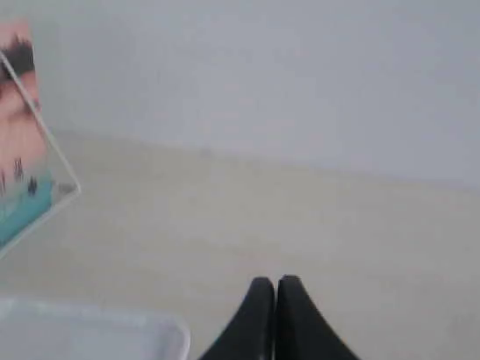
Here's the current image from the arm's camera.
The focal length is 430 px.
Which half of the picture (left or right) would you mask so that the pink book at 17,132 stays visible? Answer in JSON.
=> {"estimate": "right"}
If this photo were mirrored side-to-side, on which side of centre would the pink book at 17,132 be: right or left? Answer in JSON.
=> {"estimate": "right"}
